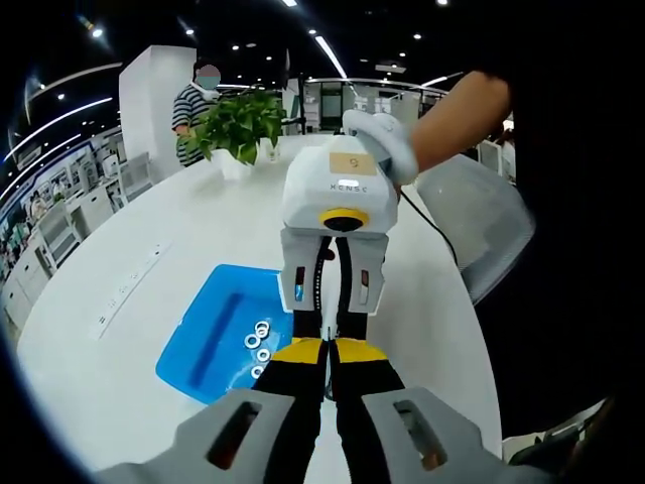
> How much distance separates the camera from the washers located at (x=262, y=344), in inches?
about 8.5 inches
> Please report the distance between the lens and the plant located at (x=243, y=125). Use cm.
about 52.7 centimeters
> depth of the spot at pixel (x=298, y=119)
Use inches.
about 71.6 inches
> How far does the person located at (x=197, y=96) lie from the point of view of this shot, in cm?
about 101.0 centimeters
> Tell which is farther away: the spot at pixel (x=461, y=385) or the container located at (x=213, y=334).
the container located at (x=213, y=334)
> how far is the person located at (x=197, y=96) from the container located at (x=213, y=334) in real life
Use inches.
about 62.2 inches
